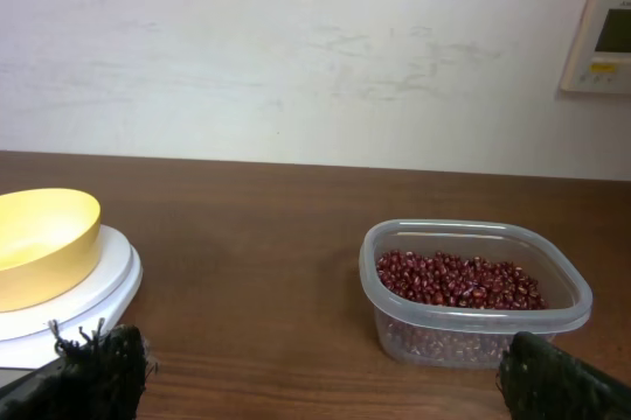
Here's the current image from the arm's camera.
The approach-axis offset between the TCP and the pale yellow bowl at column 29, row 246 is 8.5 in.
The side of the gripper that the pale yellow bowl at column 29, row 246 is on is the left.
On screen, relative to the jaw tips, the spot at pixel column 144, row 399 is lower.
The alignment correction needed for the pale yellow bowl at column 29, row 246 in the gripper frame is 10.5 in left and 3.8 in down.
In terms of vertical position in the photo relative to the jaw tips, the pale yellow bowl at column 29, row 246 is further up.
